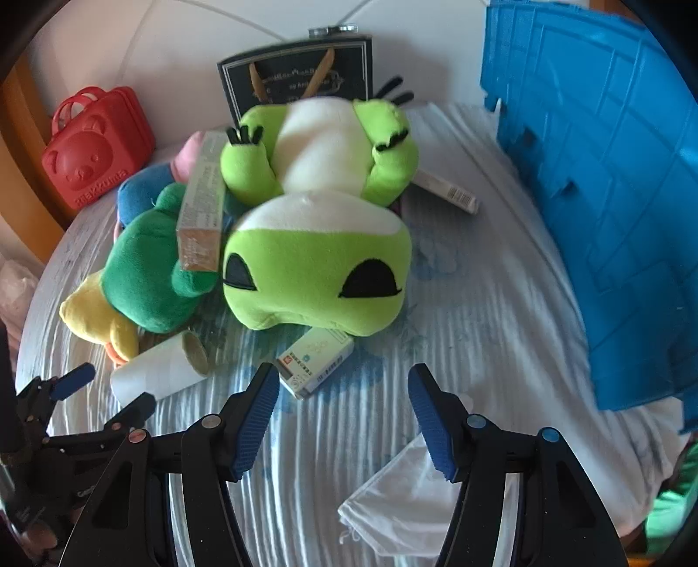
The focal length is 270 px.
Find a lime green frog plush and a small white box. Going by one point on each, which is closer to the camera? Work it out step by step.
Lime green frog plush: at (319, 262), depth: about 15.3 cm
Small white box: at (314, 362), depth: about 19.2 cm
Compare the depths: 15.3 < 19.2
Answer: lime green frog plush
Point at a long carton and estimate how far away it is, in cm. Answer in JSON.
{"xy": [201, 205], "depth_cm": 16.3}
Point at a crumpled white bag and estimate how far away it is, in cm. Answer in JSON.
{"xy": [393, 502], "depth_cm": 14.9}
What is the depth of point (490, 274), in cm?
24.7
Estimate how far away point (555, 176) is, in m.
0.189
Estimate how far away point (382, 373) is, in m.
0.211
